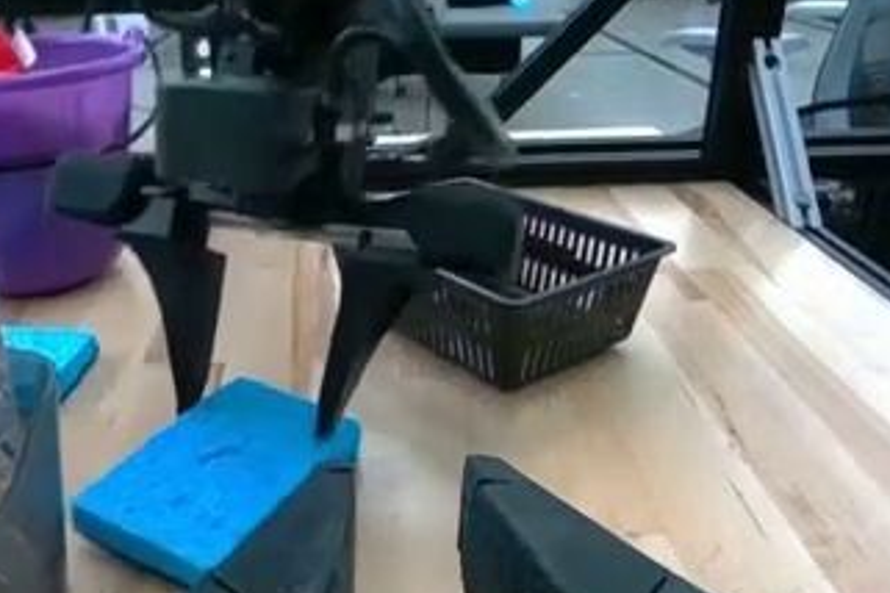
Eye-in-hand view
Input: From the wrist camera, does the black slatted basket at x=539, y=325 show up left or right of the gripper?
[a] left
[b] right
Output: [b] right
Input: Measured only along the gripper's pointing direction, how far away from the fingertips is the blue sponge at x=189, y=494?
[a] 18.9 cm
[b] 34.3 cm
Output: [a] 18.9 cm
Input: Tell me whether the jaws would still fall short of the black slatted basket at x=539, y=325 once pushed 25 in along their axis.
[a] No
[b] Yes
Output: [a] No
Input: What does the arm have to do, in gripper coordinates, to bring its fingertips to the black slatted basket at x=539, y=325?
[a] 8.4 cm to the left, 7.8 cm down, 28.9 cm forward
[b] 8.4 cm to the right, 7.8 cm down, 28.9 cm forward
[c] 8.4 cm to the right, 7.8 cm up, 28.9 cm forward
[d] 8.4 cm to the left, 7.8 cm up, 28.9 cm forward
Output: [b] 8.4 cm to the right, 7.8 cm down, 28.9 cm forward
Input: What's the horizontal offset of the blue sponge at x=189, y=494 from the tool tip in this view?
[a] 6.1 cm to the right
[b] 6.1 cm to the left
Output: [b] 6.1 cm to the left
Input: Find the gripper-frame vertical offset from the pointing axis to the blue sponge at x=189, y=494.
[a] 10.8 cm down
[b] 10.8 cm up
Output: [a] 10.8 cm down
